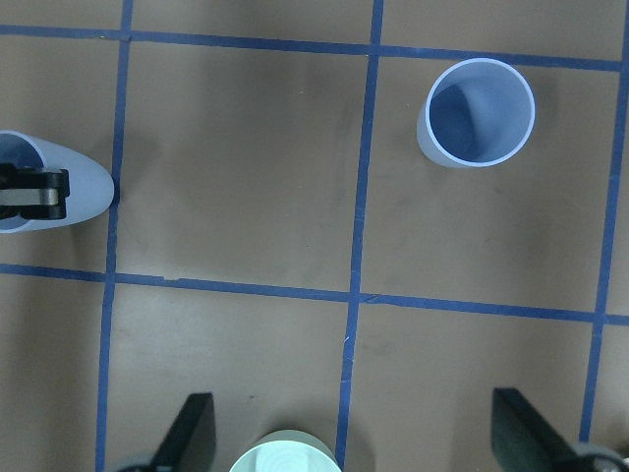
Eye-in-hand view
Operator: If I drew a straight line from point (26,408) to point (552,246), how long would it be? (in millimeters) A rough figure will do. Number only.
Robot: 556
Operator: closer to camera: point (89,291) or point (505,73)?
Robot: point (505,73)
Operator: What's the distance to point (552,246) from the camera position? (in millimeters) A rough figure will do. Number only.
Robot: 435
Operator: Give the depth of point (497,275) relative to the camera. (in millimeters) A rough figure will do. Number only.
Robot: 439
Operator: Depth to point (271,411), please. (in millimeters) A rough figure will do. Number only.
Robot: 457
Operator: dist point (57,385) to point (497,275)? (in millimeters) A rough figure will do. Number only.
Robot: 458
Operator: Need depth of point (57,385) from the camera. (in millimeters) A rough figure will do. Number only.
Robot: 465
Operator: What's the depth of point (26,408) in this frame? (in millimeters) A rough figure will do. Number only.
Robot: 468
